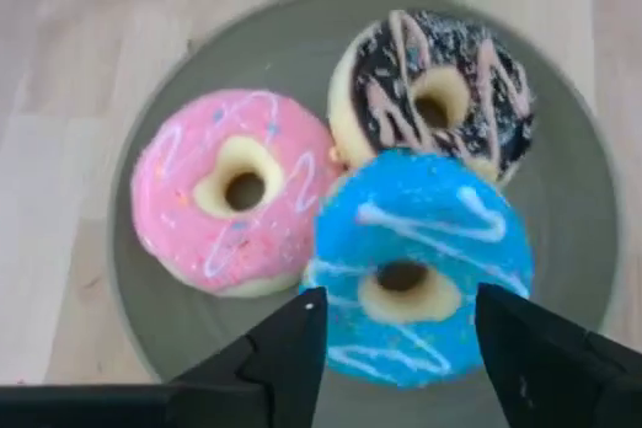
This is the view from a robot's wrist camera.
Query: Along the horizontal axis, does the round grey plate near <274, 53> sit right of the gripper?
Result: nope
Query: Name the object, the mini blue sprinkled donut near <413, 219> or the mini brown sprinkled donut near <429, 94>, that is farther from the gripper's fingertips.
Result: the mini brown sprinkled donut
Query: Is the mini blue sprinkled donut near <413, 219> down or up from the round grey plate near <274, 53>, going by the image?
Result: down
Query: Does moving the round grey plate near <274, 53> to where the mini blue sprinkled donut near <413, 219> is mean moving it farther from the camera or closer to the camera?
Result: closer
